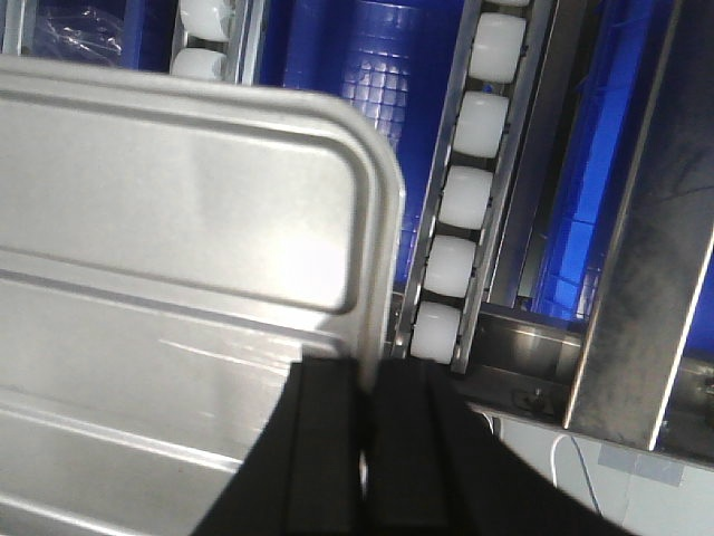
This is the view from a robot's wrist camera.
**Quick check: how far is the point at 490,218 from the point at 95,310? Give it in cm. Roughly is fine. Reply in plain English.**
The segment joining the point at 490,218 and the point at 95,310 has a length of 18 cm.

**How far off is the point at 658,412 from the point at 172,183? Give it in cm. Roughly is fine. Reply in plain English.**
The distance separating the point at 172,183 and the point at 658,412 is roughly 23 cm.

**Need depth of the point at 174,428 from the camera. Give it in cm. Roughly is fine. Reply in plain English.**
From where the picture was taken, the point at 174,428 is about 16 cm away.

**When you look at this picture and think about how far things are from the camera, which would you say is nearer, the point at 658,412 or the point at 95,310? Reply in plain English.**
From the camera's viewpoint, the closer of the point at 658,412 and the point at 95,310 is the point at 95,310.

**which one is more distant the point at 597,340 or the point at 182,108
Reply in plain English.**
Comparing the point at 597,340 with the point at 182,108, the object at greater depth is the point at 597,340.

